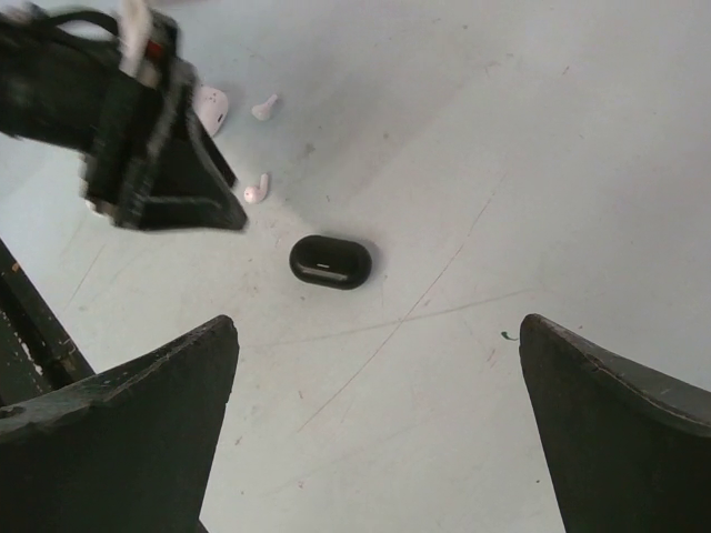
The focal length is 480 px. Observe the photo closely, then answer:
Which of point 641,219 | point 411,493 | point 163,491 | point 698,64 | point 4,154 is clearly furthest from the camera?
point 4,154

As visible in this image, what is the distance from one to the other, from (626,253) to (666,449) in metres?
0.315

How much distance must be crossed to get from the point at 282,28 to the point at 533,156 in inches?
11.56

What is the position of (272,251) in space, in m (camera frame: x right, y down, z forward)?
(-0.070, -0.013, 0.413)

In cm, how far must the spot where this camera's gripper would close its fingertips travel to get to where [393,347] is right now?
21.8

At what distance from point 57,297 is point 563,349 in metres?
0.467

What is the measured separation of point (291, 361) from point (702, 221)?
0.327 m

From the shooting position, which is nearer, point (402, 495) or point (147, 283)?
point (402, 495)

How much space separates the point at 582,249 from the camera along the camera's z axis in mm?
352

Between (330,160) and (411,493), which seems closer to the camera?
(411,493)

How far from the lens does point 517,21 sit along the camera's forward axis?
1.430 ft

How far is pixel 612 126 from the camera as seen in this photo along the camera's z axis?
37.9 cm

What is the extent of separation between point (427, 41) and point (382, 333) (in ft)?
0.927

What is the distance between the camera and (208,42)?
51.5 centimetres

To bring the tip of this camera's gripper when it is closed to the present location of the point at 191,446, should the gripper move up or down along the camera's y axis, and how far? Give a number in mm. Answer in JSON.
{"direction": "down", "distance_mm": 25}

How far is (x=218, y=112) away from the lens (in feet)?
1.527

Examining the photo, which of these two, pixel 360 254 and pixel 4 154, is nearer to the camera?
pixel 360 254

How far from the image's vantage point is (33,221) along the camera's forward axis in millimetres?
486

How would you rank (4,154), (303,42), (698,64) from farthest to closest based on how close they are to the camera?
(4,154), (303,42), (698,64)

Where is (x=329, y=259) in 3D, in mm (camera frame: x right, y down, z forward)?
(-20, -6, 372)

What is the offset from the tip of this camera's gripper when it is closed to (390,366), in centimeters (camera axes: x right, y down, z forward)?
(2.0, 5.7, 20.8)

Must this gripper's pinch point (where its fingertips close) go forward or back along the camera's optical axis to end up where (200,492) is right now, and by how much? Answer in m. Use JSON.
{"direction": "back", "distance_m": 0.027}

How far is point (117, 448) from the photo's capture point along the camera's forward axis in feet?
0.277

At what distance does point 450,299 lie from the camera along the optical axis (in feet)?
1.192

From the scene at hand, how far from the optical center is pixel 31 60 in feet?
0.770

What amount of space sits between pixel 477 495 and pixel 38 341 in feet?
1.304

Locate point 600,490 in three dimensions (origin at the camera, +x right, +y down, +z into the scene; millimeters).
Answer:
(49, 45, 93)
